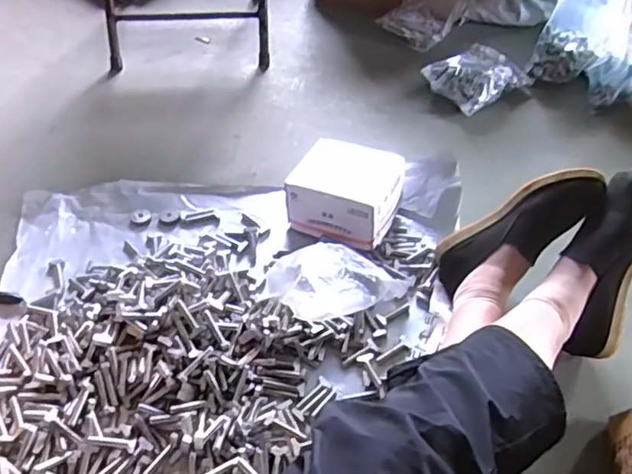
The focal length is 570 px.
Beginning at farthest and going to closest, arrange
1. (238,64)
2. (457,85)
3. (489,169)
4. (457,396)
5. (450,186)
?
(238,64) → (457,85) → (489,169) → (450,186) → (457,396)

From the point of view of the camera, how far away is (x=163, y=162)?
1.019m

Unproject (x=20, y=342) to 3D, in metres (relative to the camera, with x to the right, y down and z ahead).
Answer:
(-0.385, 0.137, 0.747)

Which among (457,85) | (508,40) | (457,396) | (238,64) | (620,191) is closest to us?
(457,396)

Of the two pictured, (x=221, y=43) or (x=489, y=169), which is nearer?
(x=489, y=169)

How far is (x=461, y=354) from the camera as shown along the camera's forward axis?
58.4 centimetres

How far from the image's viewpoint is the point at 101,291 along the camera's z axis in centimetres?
78.9

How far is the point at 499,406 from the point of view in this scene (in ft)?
1.719

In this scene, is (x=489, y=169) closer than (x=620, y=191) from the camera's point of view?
No

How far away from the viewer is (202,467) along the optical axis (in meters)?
0.648

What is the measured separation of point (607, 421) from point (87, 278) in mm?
717

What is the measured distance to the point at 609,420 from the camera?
706mm

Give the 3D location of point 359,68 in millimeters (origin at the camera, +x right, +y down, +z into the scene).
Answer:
(95, -367, 1251)

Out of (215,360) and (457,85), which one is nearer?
(215,360)

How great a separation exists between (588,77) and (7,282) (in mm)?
1134

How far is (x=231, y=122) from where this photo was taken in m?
1.099

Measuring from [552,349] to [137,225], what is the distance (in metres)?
0.628

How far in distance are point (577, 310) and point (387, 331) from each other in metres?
0.242

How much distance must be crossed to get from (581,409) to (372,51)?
88.0 centimetres

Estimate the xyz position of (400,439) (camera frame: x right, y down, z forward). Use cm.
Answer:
(6.4, 15.4, 43.5)

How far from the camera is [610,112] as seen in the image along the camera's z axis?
1.141m

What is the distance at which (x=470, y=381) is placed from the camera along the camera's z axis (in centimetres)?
53.7

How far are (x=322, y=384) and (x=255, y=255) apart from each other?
235 mm
